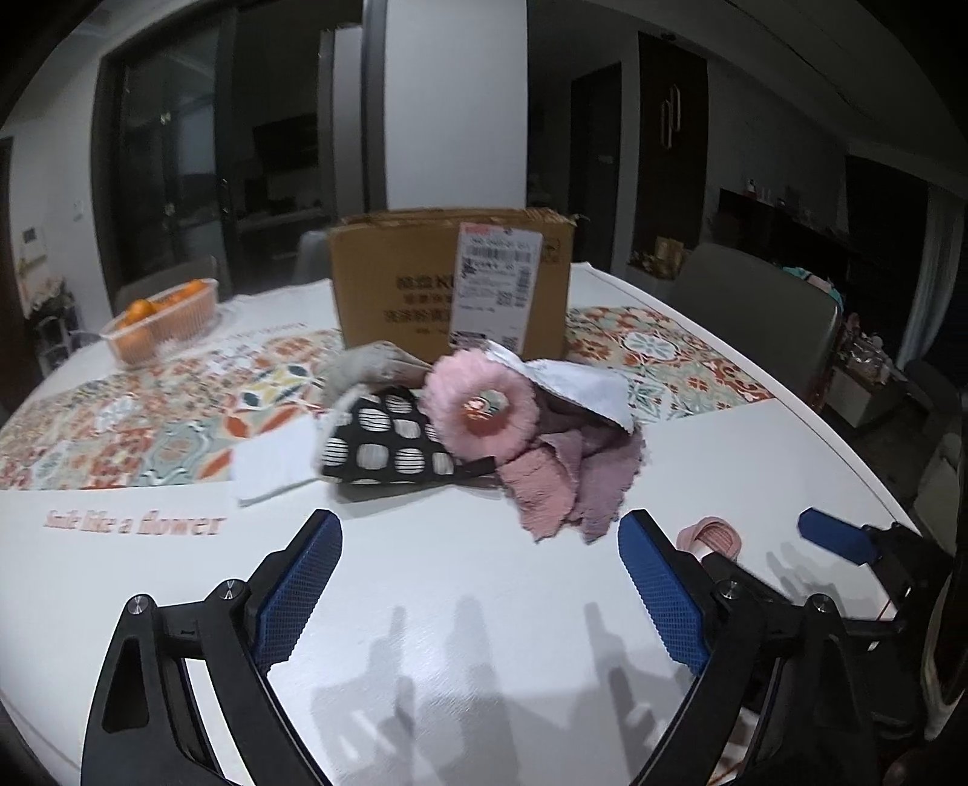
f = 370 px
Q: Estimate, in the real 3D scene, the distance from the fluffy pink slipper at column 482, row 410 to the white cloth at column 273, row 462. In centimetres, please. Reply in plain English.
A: approx 17.0 cm
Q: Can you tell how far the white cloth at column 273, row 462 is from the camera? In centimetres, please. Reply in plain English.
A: Somewhere near 25.9 cm.
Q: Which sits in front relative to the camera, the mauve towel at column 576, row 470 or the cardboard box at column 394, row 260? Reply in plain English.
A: The mauve towel is closer to the camera.
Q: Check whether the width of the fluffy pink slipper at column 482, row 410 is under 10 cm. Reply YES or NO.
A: YES.
